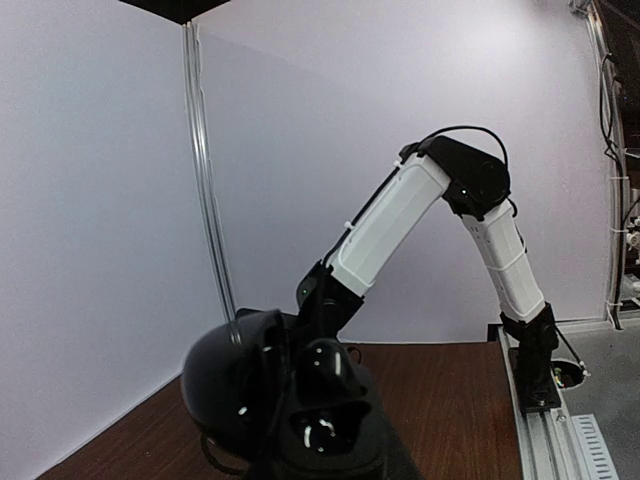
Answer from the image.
> What depth would a depth sensor at the camera report for point x=113, y=116? Reply in plain English.
I'd say 61.0 centimeters.
> What depth would a depth sensor at the camera report for point x=190, y=419? Reply in plain English.
I'd say 53.6 centimeters.
> What depth would a depth sensor at the camera report for point x=125, y=176? Reply in plain English.
I'd say 65.3 centimeters.
